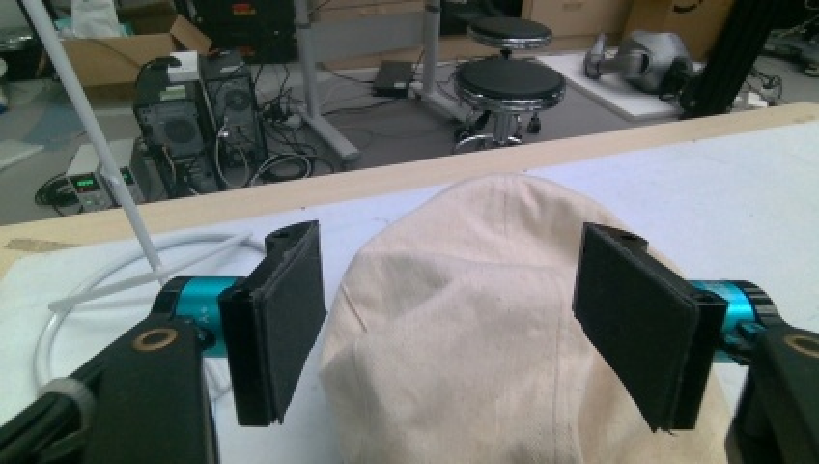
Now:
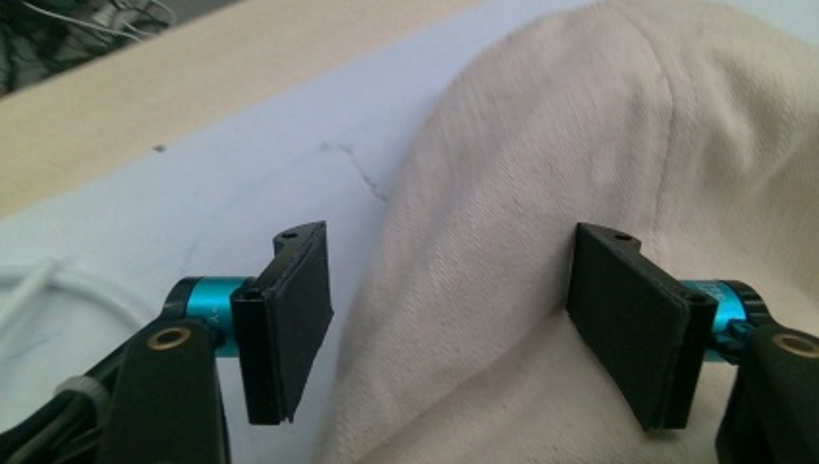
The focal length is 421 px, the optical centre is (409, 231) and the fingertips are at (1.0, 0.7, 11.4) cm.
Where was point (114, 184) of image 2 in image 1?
[282, 214]
